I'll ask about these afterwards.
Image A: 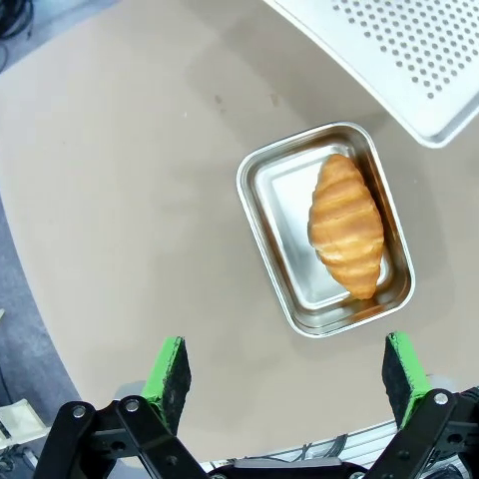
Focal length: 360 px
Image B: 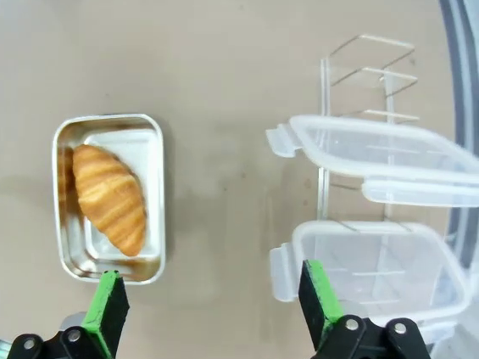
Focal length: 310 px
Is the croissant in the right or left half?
left
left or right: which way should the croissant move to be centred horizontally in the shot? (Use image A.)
left
